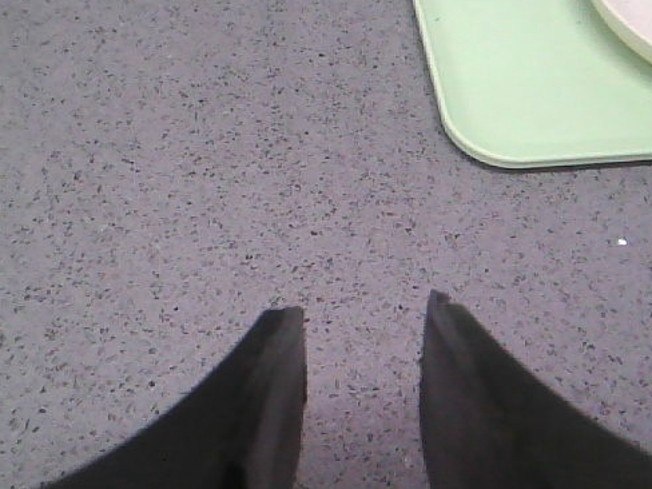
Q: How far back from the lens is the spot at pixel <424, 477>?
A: The camera is 250 mm from the spot at pixel <424, 477>.
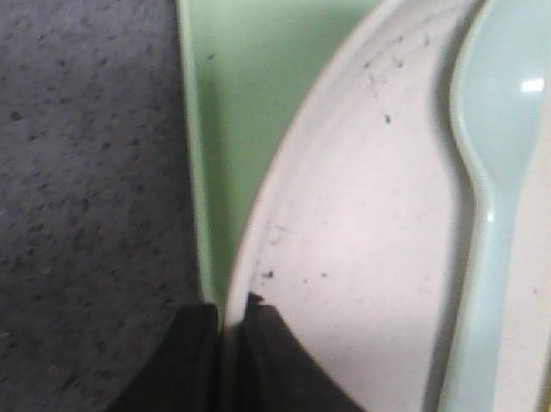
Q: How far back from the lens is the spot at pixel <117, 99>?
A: The camera is 217 mm from the spot at pixel <117, 99>.
